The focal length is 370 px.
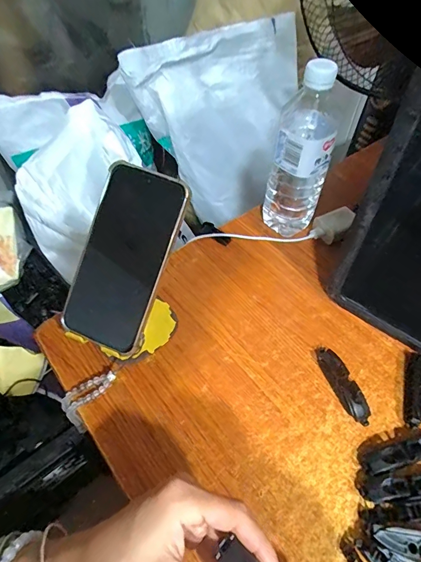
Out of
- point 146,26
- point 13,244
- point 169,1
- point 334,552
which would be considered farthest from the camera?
point 146,26

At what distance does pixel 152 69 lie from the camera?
2.503 ft

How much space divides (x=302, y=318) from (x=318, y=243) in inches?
5.01

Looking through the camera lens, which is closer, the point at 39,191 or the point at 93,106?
the point at 39,191

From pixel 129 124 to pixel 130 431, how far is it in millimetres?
807

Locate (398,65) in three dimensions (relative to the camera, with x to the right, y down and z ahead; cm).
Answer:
(26.2, -29.9, 51.6)

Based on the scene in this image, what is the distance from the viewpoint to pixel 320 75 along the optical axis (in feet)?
1.24

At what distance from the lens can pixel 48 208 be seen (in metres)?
0.64

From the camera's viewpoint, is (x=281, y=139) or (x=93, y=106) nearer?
(x=281, y=139)

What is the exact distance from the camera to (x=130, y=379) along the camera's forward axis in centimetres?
38.5

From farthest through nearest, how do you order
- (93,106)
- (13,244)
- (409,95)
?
1. (13,244)
2. (93,106)
3. (409,95)

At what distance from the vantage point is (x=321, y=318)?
17.20 inches

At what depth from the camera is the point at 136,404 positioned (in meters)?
0.37

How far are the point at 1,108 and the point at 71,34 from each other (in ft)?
3.82

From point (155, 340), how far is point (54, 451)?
36.3 centimetres

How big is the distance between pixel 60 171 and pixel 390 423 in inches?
26.09

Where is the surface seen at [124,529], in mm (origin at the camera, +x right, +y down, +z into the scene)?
(-50, 144, 215)

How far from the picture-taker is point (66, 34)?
5.625 ft

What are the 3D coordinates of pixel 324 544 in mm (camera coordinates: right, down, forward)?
(92, 213, 301)

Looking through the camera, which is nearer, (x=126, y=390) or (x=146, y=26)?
(x=126, y=390)

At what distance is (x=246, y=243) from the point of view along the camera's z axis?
511 mm

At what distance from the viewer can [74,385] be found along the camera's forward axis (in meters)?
0.38

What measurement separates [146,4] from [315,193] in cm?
127.5
